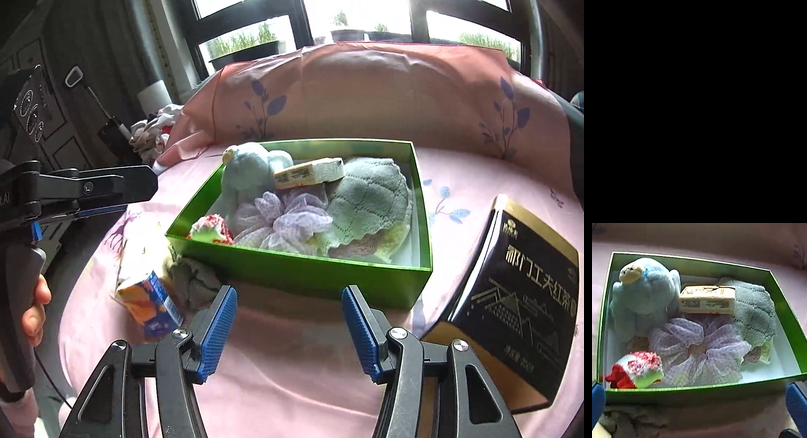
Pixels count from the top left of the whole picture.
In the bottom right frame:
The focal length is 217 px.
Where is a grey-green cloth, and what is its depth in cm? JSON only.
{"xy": [755, 312], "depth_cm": 31.2}
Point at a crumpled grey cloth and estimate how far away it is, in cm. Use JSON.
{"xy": [630, 426], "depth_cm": 19.0}
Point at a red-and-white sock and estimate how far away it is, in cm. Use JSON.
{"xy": [635, 368], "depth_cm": 19.4}
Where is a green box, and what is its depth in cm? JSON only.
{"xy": [708, 395], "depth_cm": 22.1}
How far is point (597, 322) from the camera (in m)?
0.281
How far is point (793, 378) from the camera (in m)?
0.243
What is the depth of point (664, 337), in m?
0.247
